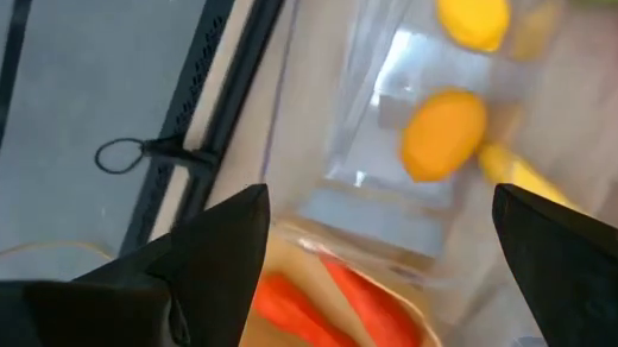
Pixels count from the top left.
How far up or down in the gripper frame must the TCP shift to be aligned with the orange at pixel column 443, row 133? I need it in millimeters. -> Down by 39 mm
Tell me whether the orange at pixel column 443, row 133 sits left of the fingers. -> Nope
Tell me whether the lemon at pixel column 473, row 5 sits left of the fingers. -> Nope
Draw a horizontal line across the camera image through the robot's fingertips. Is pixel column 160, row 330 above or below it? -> Below
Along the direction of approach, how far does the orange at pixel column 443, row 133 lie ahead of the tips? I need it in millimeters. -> ~172 mm
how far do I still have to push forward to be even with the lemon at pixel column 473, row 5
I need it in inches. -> ~7.8 in
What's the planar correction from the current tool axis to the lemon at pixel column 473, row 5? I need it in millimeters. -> Right by 81 mm / up by 51 mm
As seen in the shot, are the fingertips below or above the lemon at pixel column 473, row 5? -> Below
